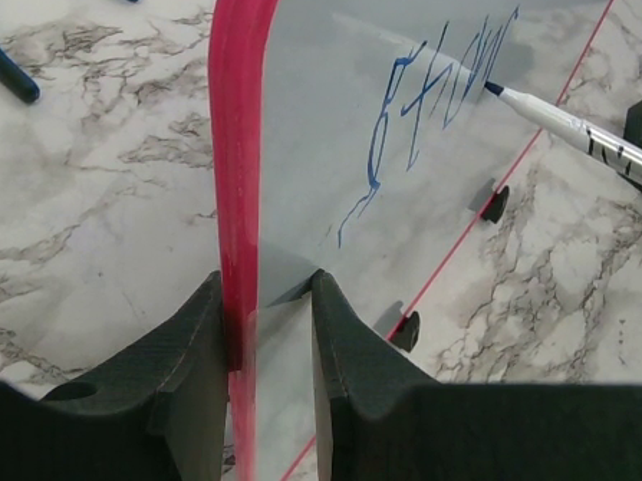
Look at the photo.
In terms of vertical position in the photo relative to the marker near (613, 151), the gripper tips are further down.
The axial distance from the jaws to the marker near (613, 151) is 5.9 cm.
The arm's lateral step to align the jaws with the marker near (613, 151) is 11.6 cm to the right.
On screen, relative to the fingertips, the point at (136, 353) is lower.
